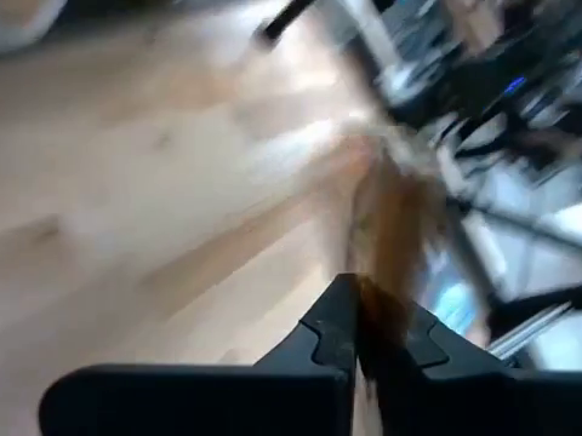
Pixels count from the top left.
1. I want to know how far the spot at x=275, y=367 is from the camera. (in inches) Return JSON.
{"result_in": 2}
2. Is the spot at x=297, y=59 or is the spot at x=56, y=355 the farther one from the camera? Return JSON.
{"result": "spot at x=297, y=59"}
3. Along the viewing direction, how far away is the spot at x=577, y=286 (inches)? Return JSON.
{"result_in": 22}
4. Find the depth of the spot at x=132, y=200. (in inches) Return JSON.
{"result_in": 11}
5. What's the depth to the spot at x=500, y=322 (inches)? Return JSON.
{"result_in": 25}
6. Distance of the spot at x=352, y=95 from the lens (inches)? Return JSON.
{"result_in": 23}
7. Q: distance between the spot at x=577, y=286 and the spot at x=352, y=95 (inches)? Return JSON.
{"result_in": 17}
